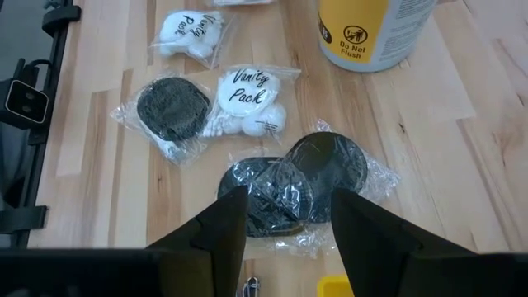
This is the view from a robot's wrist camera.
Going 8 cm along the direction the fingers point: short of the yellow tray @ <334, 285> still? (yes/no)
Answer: No
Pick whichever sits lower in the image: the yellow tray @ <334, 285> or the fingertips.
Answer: The yellow tray @ <334, 285> is lower in the image.
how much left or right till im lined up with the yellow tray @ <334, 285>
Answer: 4.0 cm right, more or less.
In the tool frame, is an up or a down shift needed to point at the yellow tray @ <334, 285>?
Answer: You'd move down.
